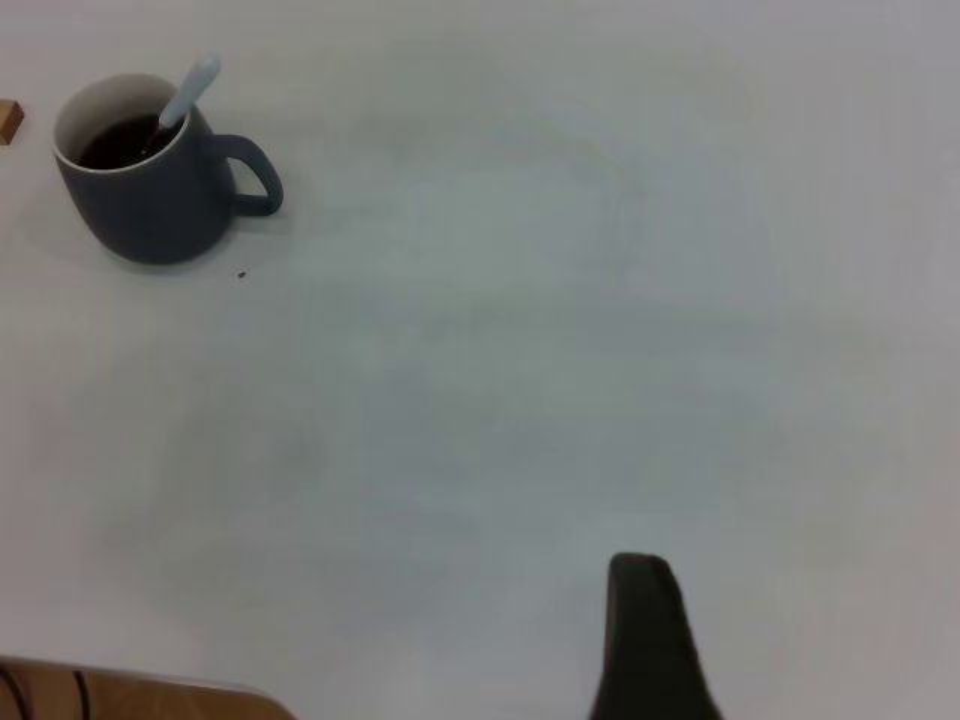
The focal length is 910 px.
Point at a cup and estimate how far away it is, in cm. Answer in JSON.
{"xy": [152, 201], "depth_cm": 53.5}
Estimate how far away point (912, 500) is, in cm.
50.3
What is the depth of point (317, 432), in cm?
53.0
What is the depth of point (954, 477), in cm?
50.9
